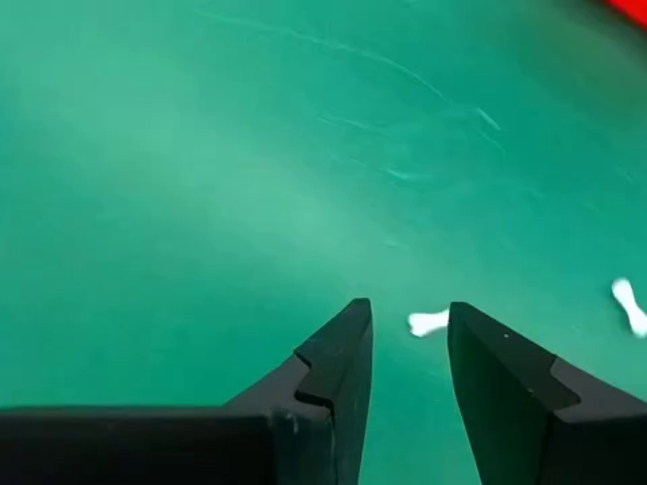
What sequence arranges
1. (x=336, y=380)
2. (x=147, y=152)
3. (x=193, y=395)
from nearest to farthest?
(x=336, y=380) < (x=193, y=395) < (x=147, y=152)

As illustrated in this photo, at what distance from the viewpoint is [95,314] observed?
0.567 feet

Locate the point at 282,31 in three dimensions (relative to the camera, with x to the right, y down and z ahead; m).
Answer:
(-0.018, -0.096, 0.201)

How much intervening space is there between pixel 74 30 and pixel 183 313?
5.25 inches

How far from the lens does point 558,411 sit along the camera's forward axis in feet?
0.178

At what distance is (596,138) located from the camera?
0.627 ft

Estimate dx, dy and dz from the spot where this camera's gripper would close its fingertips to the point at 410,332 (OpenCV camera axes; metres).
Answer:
(0.012, 0.017, 0.064)

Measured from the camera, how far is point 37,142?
18.8cm

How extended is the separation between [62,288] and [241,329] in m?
0.069

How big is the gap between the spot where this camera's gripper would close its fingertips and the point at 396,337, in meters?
0.066

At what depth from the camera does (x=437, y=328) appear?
17.2 centimetres

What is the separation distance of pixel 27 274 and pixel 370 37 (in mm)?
172

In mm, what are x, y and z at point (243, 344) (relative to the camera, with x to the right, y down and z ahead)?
(-30, 39, 171)

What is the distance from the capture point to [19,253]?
17.8cm

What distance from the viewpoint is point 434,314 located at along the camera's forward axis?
173 mm

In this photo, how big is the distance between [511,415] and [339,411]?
0.028 meters

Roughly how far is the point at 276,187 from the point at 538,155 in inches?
4.65

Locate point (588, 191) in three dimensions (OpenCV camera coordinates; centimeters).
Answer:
(12.0, -2.3, 18.5)

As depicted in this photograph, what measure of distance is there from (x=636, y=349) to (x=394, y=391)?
0.345 ft

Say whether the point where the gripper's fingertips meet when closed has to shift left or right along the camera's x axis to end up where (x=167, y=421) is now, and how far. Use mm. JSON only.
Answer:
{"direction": "left", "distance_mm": 35}

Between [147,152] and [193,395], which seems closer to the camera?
[193,395]

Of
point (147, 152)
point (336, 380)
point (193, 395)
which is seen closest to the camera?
point (336, 380)

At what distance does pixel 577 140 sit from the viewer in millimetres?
191

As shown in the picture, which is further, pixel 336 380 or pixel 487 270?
pixel 487 270

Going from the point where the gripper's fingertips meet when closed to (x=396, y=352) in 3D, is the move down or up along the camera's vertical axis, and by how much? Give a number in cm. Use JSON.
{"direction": "down", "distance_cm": 2.5}

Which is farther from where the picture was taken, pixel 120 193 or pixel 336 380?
pixel 120 193

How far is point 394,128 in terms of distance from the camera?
7.52 inches
